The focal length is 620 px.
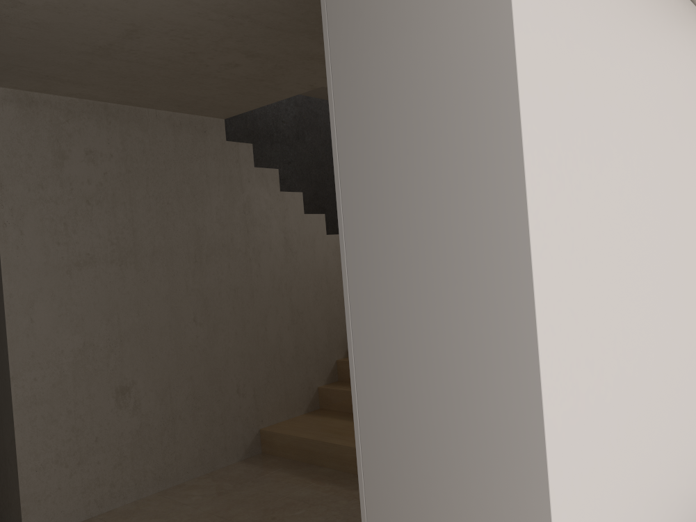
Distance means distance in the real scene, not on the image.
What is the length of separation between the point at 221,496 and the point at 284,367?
48.9 inches

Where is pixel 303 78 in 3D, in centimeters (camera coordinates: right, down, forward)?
(-27, -109, 368)

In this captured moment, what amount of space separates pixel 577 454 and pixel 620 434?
1.10 feet

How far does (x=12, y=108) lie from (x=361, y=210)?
2.61m

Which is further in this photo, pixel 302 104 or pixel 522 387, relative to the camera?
pixel 302 104

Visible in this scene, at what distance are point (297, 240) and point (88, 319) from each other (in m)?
1.83

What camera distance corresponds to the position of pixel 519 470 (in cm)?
150

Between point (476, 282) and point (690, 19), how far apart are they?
2.15 m

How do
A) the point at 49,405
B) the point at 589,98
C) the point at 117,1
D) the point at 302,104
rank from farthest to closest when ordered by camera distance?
the point at 302,104 > the point at 49,405 > the point at 117,1 > the point at 589,98

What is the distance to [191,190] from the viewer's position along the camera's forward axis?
429cm

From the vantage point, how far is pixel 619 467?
5.95ft

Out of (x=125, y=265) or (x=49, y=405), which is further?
(x=125, y=265)

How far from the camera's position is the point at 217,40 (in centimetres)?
294

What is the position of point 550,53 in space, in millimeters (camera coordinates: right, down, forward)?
(524, -539, 1599)

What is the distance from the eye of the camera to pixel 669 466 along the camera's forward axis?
86.6 inches

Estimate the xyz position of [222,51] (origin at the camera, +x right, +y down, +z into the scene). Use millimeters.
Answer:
(-632, -1055, 3093)

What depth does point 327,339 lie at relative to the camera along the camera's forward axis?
17.2ft

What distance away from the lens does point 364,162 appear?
5.79 feet

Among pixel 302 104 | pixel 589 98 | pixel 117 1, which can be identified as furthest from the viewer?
pixel 302 104

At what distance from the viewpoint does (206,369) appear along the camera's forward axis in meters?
4.30

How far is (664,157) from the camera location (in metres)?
2.38

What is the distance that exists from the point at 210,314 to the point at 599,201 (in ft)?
10.2
